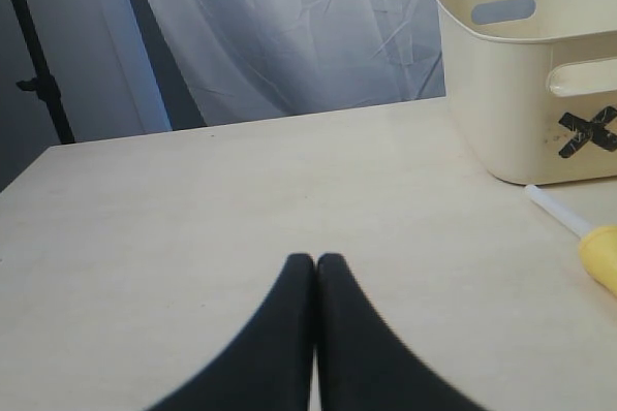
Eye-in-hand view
* **the thin white stick side relative to gripper (left/right):** Right
* **remaining stroke from the jaw tips to the thin white stick:** 10.5 inches
